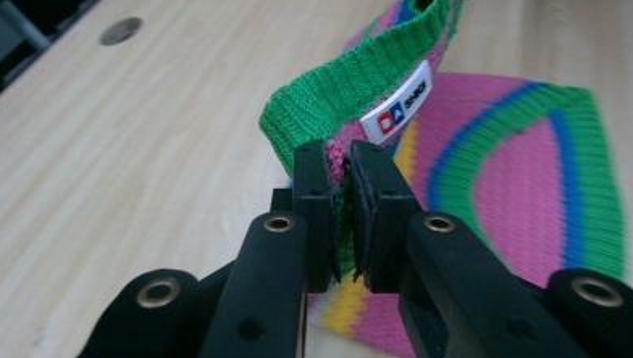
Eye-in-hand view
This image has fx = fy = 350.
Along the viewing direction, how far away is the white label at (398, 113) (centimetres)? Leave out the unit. 12.4
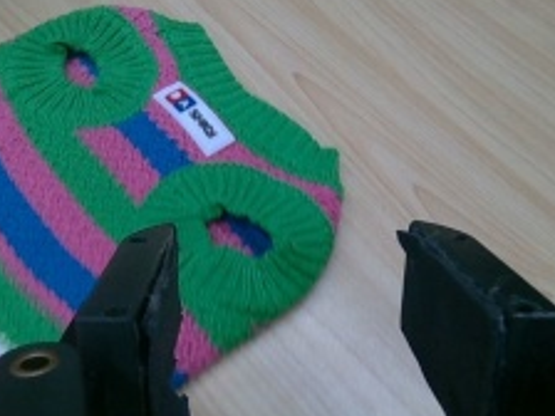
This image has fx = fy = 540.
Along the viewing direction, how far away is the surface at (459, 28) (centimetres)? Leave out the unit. 28.3
